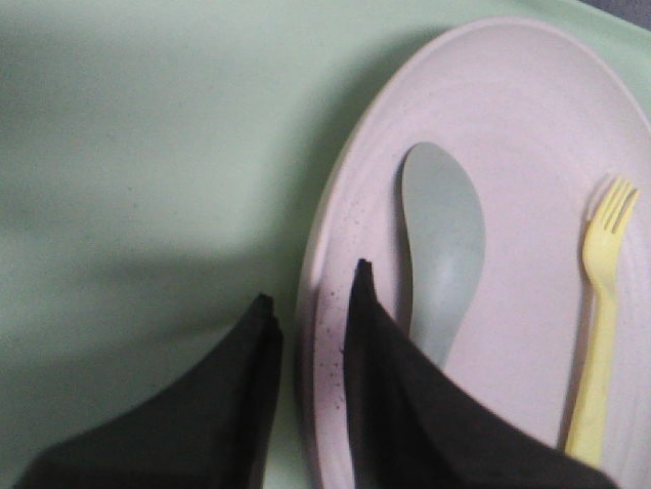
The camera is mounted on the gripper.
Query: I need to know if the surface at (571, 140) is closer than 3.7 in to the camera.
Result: no
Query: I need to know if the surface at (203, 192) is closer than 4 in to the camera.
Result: no
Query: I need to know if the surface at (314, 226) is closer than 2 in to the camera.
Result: no
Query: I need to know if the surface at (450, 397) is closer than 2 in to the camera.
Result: no
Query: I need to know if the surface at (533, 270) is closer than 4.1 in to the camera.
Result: no
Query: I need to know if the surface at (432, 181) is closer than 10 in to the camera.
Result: yes
